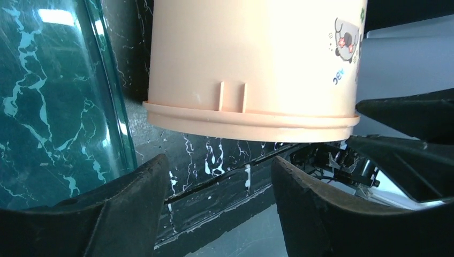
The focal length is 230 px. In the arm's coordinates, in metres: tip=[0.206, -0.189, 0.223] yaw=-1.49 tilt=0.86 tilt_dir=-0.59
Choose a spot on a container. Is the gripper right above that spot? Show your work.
Container: pixel (256, 58)
Going straight down, the gripper lands at: (131, 113)
Error right in the image ~ 0.037 m
Error up in the image ~ 0.063 m
Image right, in the arm's axes = (cos(yaw), sin(yaw)) = (cos(-1.49), sin(-1.49)) = (0.081, -0.997)
Image up, in the arm's axes = (-sin(yaw), cos(yaw)) = (0.997, 0.081)
Move = error right * image right + error up * image up = 0.037 * (0.081, -0.997) + 0.063 * (0.997, 0.081) = (0.066, -0.032) m
Goal = tip + move = (0.206, -0.189) + (0.066, -0.032) = (0.272, -0.221) m
Distance to move = sqrt(0.066**2 + (-0.032)**2) = 0.073 m
Lined up (within 0.02 m)? 0.073 >= 0.02, so no
